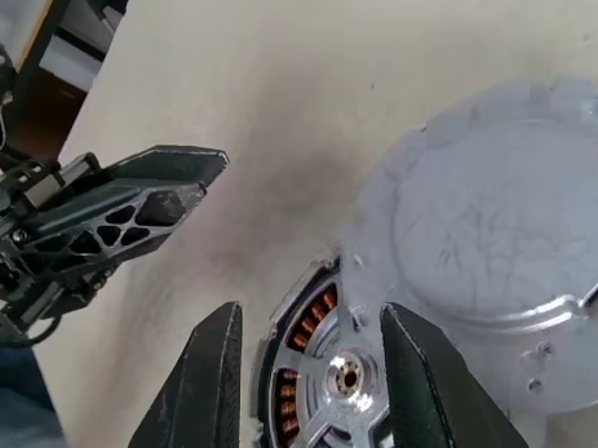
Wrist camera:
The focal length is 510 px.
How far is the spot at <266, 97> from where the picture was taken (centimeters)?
I'd say 27.9 cm.

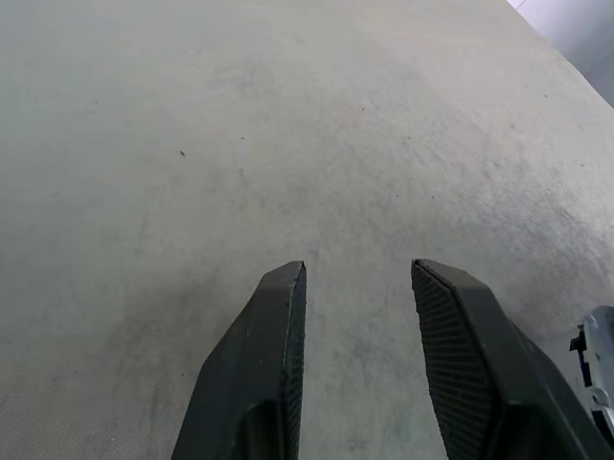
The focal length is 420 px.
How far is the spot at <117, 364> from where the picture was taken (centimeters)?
I'd say 10.5 cm.

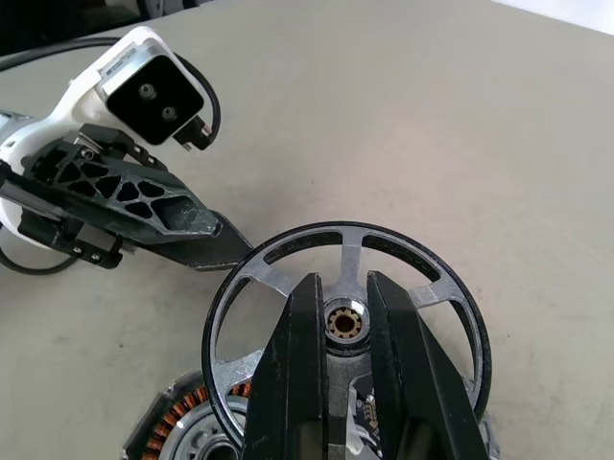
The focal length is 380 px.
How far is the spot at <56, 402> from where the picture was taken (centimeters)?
I'd say 21.4 cm.

